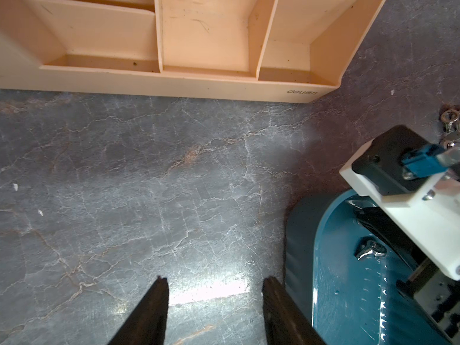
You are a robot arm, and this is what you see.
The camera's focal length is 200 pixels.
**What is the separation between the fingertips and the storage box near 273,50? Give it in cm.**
22.1 centimetres

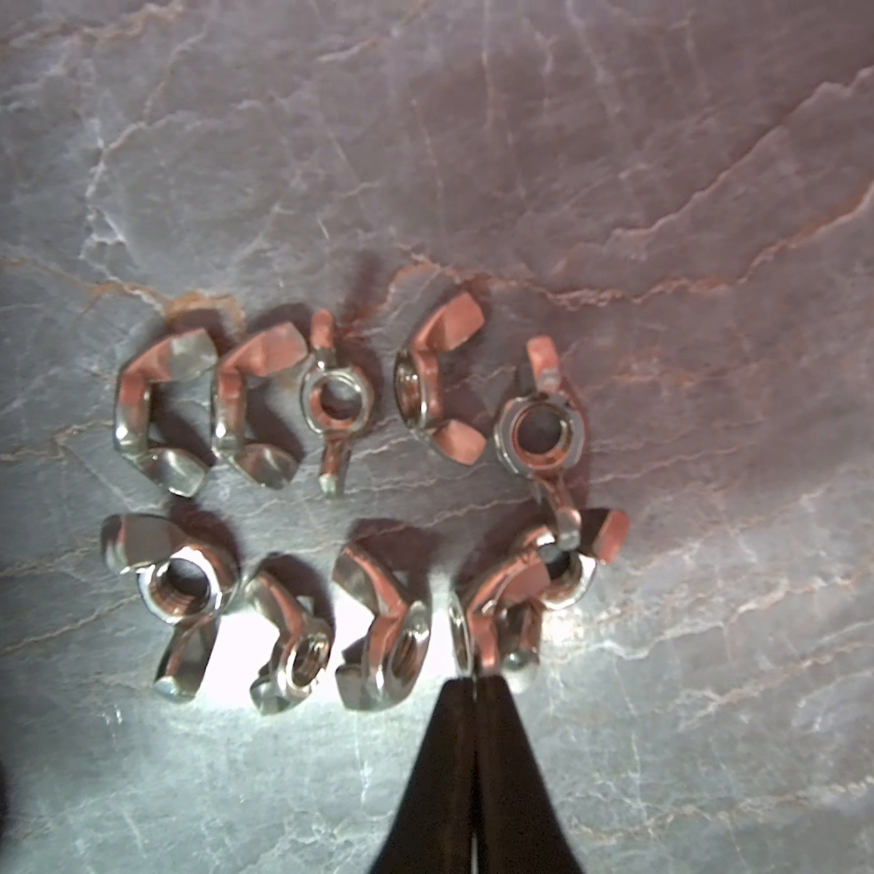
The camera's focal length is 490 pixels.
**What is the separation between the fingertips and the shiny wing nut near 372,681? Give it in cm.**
2.4 centimetres

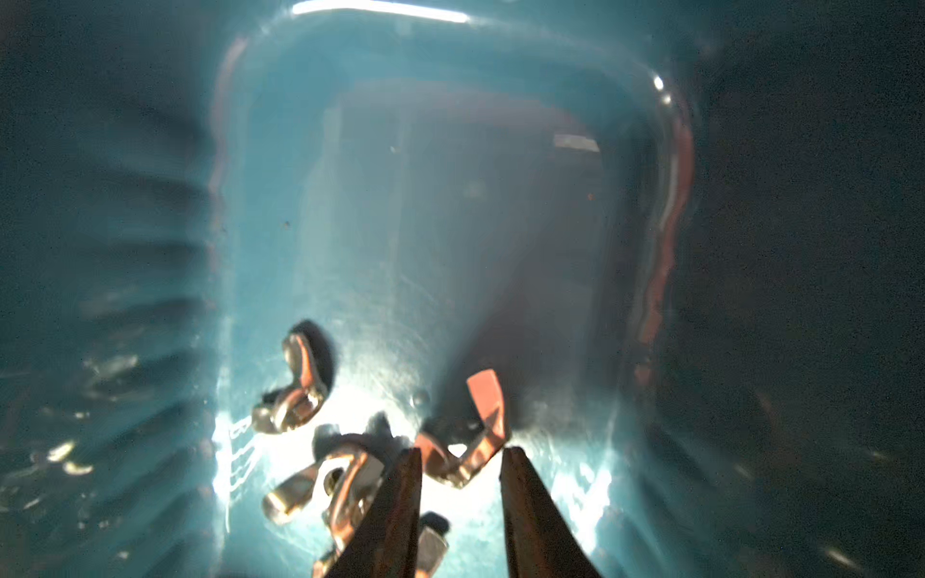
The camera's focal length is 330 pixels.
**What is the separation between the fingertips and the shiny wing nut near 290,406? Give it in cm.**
5.7 centimetres

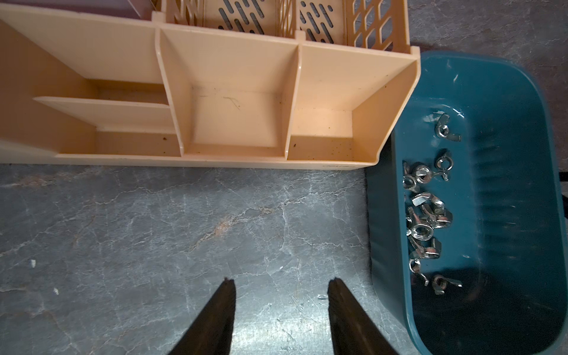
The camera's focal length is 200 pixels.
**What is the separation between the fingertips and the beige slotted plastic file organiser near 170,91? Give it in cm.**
12.6 centimetres

